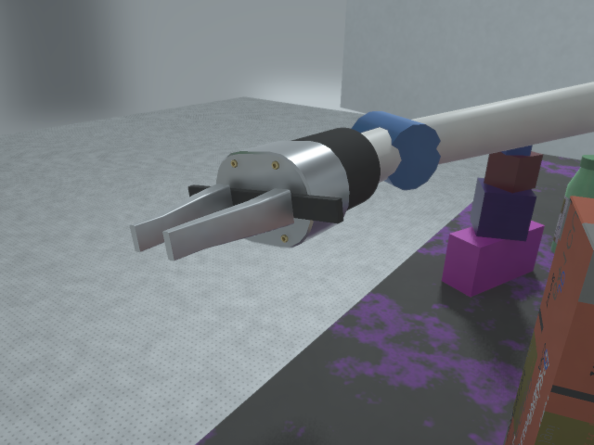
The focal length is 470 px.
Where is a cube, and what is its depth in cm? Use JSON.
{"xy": [501, 212], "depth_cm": 53.5}
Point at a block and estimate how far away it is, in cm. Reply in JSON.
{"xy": [488, 260], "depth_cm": 54.2}
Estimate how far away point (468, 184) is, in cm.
315.8
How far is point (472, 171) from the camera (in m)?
3.439
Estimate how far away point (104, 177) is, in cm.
308.7
